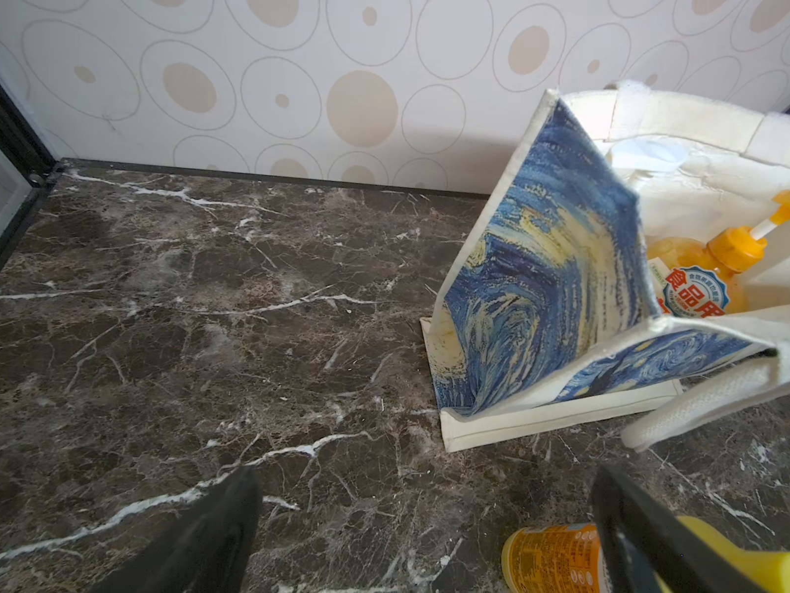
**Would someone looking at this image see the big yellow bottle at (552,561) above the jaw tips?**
Nope.

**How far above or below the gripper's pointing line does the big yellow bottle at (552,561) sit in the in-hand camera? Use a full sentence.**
The TCP, moving up or down in the tool frame to center on the big yellow bottle at (552,561), needs to go 17.8 cm down.

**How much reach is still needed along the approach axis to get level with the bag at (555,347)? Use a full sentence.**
The remaining forward travel before the fingers are even with the bag is 10.5 cm.

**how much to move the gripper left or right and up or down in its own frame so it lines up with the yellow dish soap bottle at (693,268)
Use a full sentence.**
Aligning the claw with the yellow dish soap bottle at (693,268) in the gripper frame takes 24.1 cm right and 2.5 cm down.

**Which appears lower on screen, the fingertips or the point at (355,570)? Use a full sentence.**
The point at (355,570) is lower in the shot.

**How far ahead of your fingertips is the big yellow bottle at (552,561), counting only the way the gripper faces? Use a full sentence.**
In the pointing direction, the distance still to close between the jaws and the big yellow bottle at (552,561) is 6.9 cm.

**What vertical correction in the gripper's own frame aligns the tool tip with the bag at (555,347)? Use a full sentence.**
In the gripper frame, the vertical correction needed to align with the bag at (555,347) is 3.0 cm down.

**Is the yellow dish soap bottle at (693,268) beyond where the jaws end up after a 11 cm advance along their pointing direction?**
Yep.

